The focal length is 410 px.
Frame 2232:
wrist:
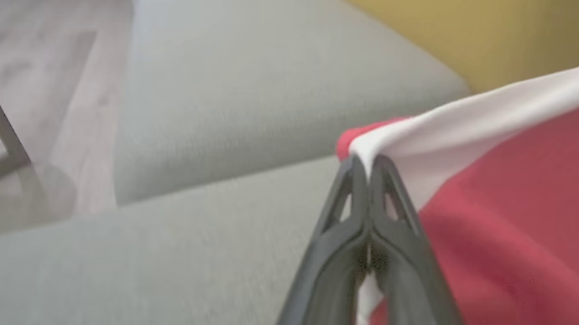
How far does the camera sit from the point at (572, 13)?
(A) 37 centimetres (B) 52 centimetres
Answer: (B)
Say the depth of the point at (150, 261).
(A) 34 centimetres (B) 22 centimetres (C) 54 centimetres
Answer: (A)
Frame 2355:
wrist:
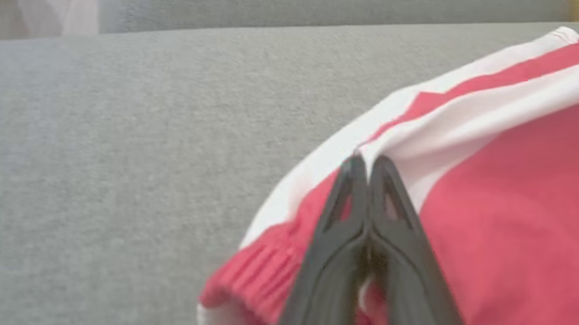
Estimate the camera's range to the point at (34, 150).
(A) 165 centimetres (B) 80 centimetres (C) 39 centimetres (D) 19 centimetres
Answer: (D)
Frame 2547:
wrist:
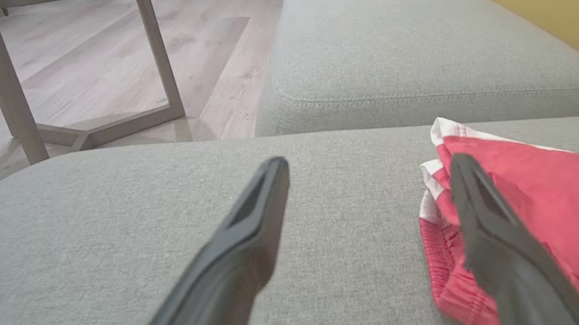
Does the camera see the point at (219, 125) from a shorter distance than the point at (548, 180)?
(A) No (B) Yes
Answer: (A)
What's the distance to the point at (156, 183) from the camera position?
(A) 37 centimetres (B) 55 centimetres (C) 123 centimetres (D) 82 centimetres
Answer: (A)
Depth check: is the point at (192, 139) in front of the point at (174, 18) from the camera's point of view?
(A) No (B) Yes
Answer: (B)
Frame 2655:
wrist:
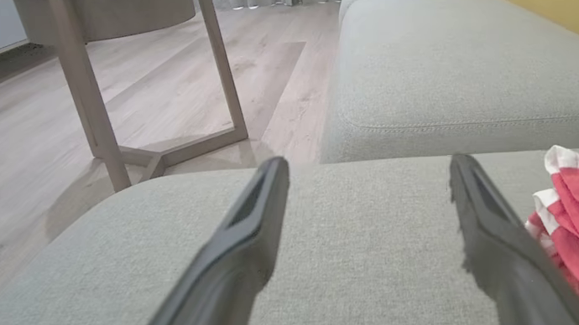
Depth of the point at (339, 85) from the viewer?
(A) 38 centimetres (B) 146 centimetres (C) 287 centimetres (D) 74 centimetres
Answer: (D)
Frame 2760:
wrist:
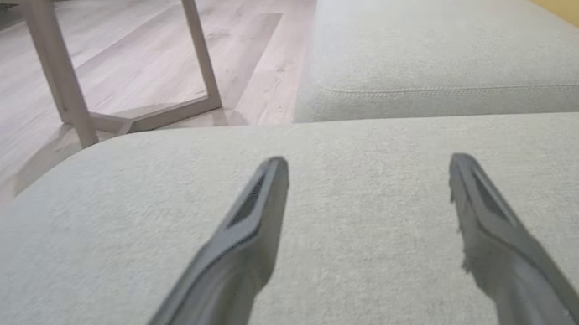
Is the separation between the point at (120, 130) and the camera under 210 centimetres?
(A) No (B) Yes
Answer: (B)
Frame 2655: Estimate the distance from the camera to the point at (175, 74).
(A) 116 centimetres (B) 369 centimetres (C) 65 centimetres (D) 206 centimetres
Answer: (D)
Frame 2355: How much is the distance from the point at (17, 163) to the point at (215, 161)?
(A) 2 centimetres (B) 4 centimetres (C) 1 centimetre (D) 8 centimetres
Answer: (D)
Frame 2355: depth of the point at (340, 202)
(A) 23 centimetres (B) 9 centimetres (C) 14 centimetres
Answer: (B)
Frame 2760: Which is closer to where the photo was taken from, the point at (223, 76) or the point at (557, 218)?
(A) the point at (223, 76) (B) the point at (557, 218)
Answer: (B)
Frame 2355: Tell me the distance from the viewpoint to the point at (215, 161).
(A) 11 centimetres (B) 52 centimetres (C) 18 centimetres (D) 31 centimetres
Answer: (C)
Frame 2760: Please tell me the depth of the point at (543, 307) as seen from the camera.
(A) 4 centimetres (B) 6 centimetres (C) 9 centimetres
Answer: (B)
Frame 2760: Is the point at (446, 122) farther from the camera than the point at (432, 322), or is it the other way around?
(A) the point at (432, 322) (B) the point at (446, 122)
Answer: (B)
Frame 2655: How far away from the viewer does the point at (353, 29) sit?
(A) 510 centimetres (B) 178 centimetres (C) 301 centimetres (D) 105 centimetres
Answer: (D)
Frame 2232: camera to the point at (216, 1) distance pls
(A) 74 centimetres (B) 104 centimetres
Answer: (B)
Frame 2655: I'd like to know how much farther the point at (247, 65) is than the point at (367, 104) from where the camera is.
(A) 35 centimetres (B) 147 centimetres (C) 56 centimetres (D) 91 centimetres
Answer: (B)
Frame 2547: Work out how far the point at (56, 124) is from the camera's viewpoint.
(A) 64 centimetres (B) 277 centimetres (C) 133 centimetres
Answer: (C)
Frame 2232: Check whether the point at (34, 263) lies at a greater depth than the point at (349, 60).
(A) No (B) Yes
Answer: (A)
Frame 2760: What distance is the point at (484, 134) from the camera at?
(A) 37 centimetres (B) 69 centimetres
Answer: (A)
